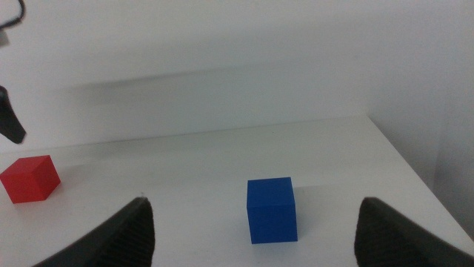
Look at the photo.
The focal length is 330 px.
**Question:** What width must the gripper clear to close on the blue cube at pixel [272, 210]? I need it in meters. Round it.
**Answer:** roughly 0.05 meters

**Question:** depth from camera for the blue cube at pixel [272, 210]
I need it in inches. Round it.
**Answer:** roughly 13 inches

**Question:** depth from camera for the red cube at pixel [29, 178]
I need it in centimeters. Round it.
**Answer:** roughly 49 centimeters

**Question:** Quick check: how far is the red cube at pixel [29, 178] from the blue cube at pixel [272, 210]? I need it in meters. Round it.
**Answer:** roughly 0.37 meters

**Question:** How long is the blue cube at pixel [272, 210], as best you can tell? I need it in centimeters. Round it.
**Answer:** roughly 7 centimeters

